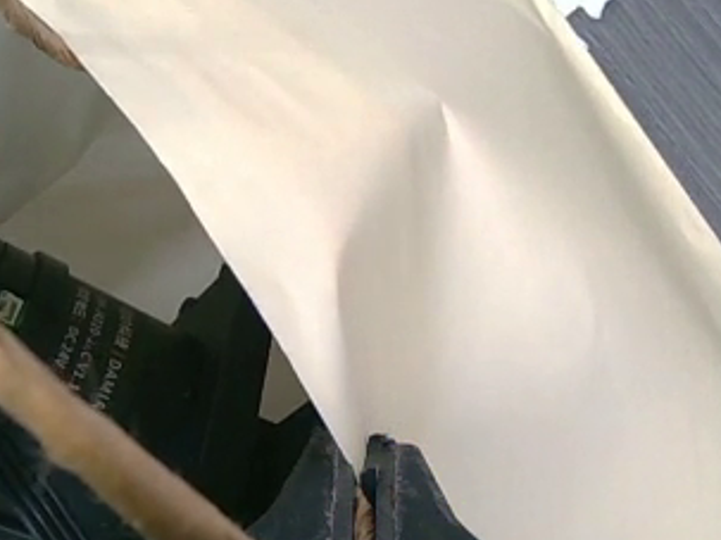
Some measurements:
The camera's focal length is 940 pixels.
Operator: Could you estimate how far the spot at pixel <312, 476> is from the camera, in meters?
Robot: About 0.121 meters.
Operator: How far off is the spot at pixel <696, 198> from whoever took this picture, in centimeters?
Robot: Maybe 42.5 centimeters.
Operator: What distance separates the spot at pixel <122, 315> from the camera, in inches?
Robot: It's about 7.9 inches away.
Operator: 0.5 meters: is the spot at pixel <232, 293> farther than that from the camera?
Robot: no
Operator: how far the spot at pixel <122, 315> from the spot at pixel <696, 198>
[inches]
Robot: Roughly 12.1 inches in a straight line.
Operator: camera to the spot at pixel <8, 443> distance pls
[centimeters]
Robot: The camera is 17.6 centimeters from the spot at pixel <8, 443>.
